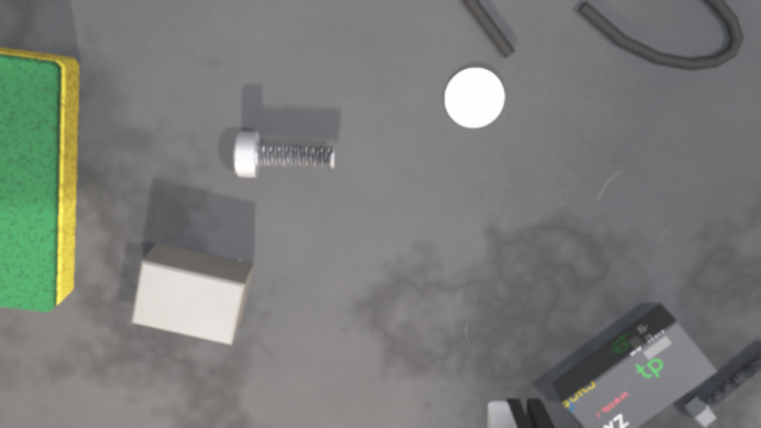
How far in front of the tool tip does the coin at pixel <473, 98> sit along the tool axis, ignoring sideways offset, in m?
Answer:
approximately 0.206 metres
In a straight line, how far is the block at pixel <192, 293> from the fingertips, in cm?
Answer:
approximately 21.6 centimetres
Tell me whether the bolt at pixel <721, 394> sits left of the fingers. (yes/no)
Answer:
no
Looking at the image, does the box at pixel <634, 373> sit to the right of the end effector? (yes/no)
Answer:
yes
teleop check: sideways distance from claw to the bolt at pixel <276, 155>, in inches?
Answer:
left 2.5 inches
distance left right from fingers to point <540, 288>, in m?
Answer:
right 0.052 metres
